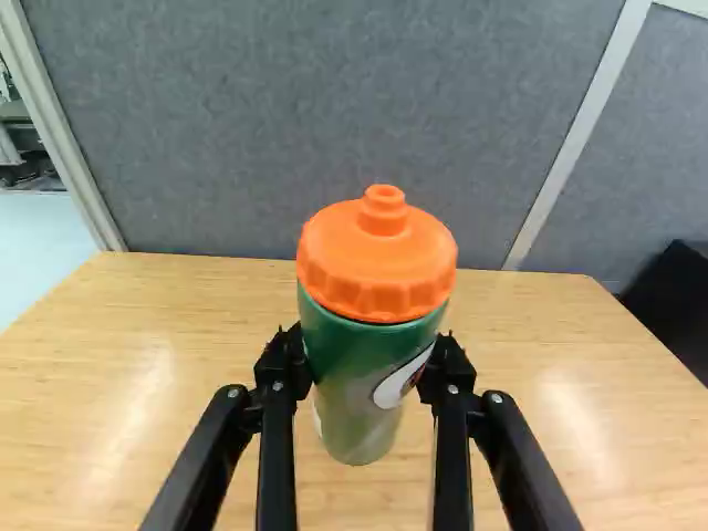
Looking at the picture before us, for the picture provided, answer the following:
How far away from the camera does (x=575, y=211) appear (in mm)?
535

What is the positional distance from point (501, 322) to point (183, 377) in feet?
1.601

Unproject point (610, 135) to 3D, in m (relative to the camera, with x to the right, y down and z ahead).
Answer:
(0.426, -0.244, 0.446)

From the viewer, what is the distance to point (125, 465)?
25.6 centimetres

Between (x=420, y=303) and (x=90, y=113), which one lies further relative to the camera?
(x=90, y=113)

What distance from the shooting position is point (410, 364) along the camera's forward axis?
0.112 metres

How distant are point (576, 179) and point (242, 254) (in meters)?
0.681

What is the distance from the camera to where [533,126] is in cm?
43.6

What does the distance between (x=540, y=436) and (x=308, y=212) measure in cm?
49.3

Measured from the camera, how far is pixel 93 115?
0.399 m

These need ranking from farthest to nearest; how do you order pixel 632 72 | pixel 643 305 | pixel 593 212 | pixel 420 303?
pixel 643 305 > pixel 593 212 > pixel 632 72 > pixel 420 303

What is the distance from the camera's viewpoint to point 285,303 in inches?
17.75

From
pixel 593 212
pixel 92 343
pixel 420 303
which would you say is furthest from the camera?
pixel 593 212

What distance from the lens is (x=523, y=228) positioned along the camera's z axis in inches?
21.73

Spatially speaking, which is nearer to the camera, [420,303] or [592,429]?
[420,303]

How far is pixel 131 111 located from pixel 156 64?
8.7 cm

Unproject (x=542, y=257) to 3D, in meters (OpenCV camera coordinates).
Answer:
(0.408, -0.044, 0.600)

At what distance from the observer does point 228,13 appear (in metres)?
0.337

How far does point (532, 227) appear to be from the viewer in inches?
21.69

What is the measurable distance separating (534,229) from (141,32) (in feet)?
2.409

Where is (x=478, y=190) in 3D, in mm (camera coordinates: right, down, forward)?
(217, -162, 500)

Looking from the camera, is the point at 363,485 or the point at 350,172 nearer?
the point at 363,485

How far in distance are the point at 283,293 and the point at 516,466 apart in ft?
1.400
